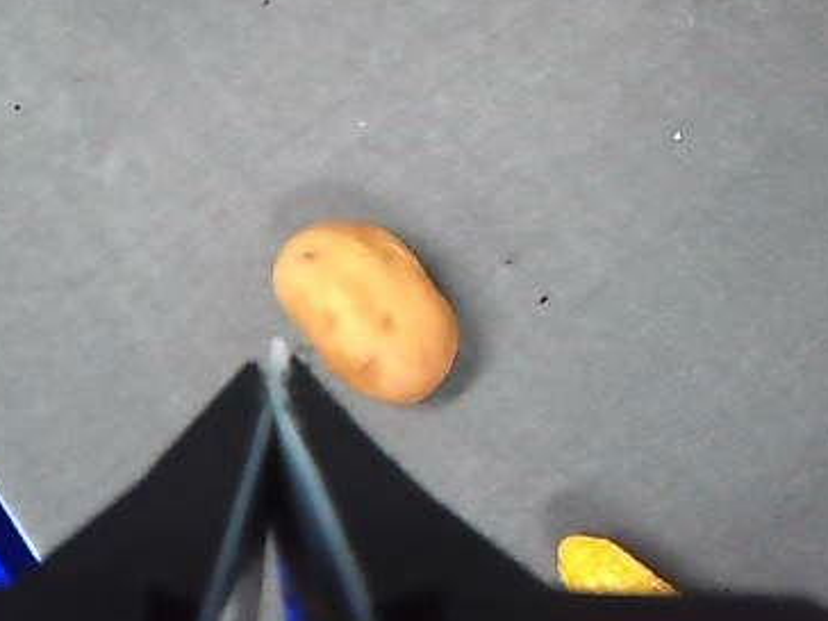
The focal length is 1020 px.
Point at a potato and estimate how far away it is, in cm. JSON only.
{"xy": [358, 292], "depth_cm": 43.9}
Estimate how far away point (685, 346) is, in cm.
48.4
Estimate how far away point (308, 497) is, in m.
0.10
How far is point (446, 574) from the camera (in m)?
0.08
